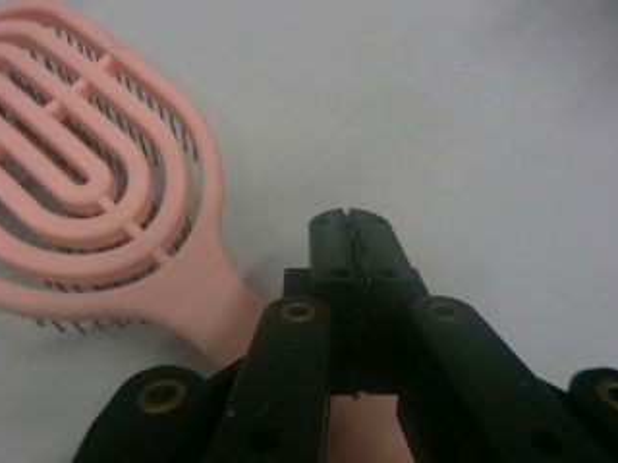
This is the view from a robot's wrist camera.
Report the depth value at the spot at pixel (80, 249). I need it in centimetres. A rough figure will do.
around 10 cm

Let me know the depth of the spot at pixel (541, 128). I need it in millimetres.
around 173 mm

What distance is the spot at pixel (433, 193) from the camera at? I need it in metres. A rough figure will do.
around 0.15 m

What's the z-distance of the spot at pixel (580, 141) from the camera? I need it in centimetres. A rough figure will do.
around 17 cm

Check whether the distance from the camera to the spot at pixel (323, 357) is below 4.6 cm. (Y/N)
N

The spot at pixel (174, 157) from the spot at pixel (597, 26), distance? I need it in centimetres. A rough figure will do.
around 22 cm

